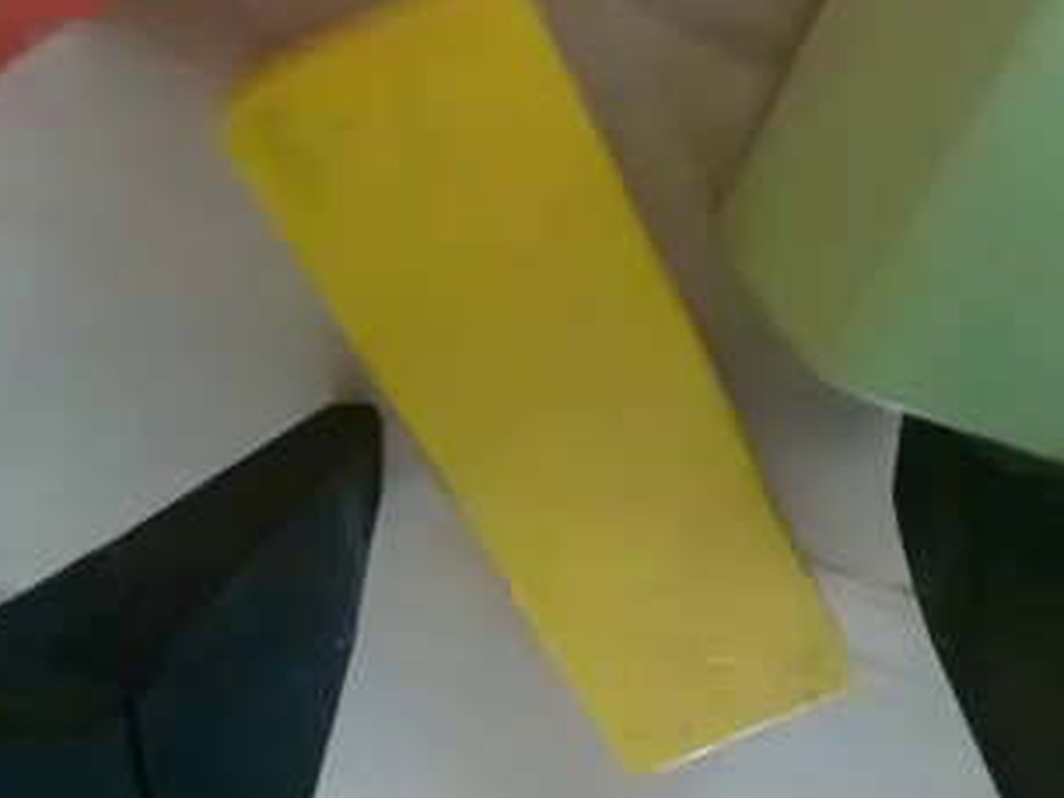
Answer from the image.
Is the yellow block more than 50 mm in width?
no
Say the depth of the yellow block. Answer in a sentence.
The estimated depth of the yellow block from the camera is 78 mm.
